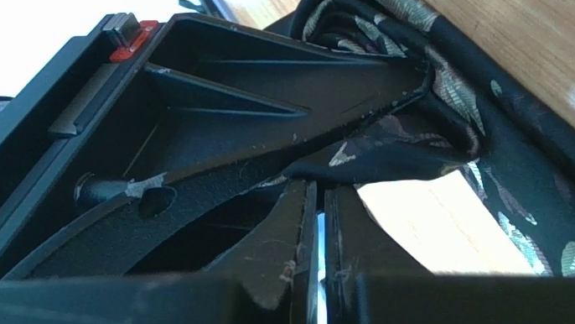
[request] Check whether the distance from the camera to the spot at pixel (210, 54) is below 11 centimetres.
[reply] no
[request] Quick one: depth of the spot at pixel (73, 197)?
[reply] I'd estimate 13.5 centimetres.
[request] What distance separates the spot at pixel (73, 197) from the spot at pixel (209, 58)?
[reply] I get 6.2 centimetres.
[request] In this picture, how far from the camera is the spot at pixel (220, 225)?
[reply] 15.5 centimetres.
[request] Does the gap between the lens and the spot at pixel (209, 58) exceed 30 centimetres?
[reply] no
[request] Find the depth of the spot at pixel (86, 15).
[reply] Its depth is about 80.0 centimetres.
